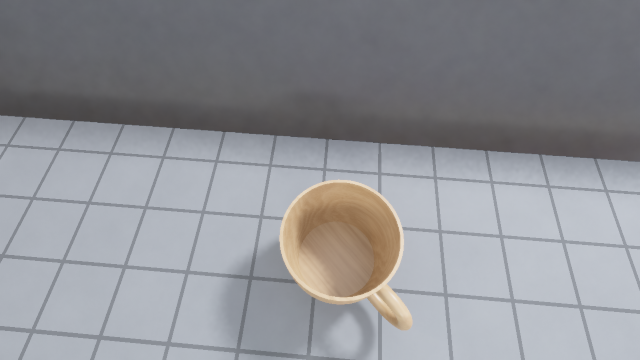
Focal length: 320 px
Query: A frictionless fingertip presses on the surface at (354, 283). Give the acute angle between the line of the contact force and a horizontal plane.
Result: About 90 degrees
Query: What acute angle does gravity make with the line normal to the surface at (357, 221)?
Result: About 76 degrees
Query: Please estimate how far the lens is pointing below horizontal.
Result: About 64 degrees
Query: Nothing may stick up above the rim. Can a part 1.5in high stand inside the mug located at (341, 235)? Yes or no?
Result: Yes
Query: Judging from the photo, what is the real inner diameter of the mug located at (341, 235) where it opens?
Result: About 3.3in
